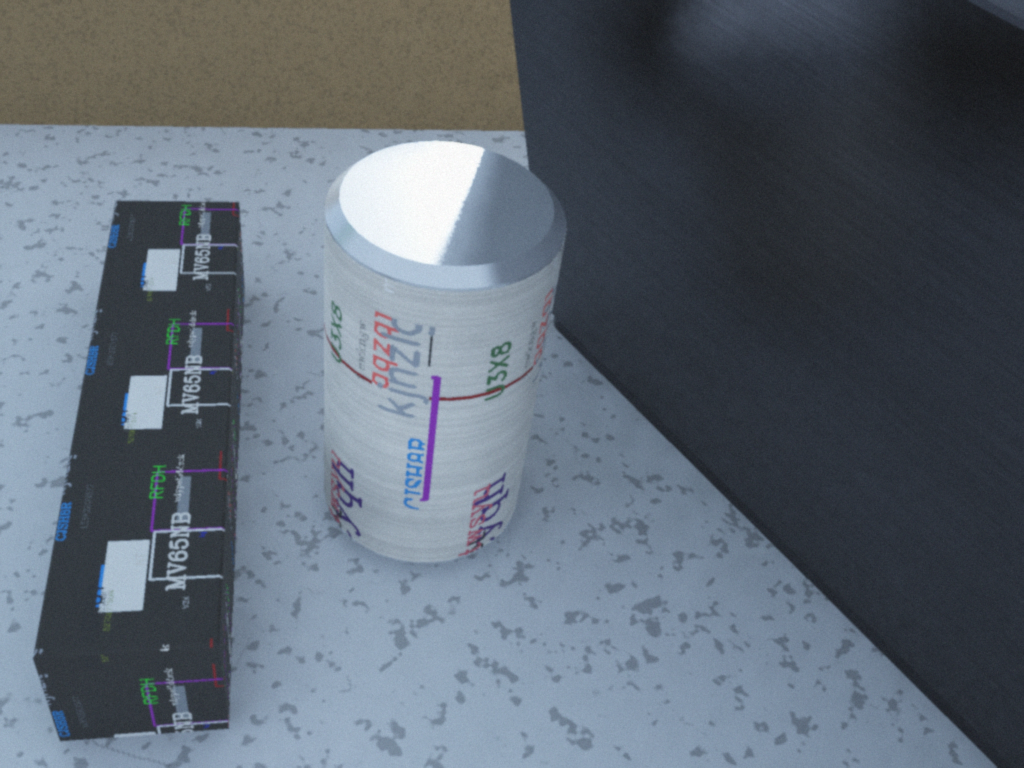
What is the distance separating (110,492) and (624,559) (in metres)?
0.165

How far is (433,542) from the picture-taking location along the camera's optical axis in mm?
350

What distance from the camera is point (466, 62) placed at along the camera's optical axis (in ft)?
1.745

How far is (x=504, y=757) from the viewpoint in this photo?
316mm

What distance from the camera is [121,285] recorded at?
37.8cm

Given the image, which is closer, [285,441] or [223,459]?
[223,459]

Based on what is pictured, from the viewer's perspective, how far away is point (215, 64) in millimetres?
511

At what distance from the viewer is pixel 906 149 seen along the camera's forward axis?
0.228 meters

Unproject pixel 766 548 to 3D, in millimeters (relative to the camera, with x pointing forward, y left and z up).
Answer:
(384, -88, -57)

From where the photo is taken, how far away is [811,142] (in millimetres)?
253

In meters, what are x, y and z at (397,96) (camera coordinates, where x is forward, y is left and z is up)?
(0.538, 0.056, 0.140)

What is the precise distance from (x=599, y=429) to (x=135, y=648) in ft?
0.634

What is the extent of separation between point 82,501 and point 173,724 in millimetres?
67

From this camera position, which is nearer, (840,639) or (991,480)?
(991,480)

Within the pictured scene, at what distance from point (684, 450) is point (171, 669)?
199 millimetres

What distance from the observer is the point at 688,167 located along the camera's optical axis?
30.3 cm

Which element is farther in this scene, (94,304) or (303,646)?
(94,304)
